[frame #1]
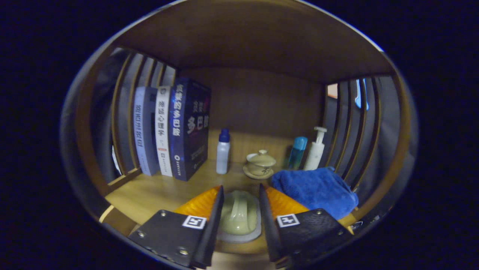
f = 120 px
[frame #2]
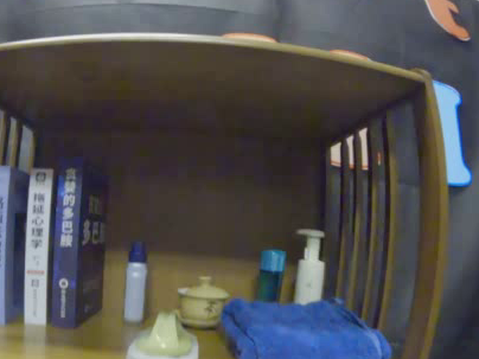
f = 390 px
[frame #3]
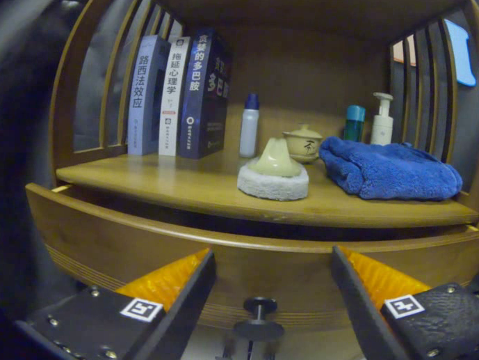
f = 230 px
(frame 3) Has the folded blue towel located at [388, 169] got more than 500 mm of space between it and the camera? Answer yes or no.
No.
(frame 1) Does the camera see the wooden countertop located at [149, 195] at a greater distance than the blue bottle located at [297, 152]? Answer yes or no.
No.
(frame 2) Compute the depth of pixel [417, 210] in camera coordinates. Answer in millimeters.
781 mm.
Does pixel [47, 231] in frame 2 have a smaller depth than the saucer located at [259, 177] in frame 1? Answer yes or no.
No.
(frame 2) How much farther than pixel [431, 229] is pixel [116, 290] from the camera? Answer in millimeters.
262 mm.
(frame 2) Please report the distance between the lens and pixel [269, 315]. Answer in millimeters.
440 mm.
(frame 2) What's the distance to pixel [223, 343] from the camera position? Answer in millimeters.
465 mm.
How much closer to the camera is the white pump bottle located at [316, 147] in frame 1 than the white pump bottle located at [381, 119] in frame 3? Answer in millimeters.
67 mm.
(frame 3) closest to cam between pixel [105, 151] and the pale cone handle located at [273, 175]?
The pale cone handle located at [273, 175].
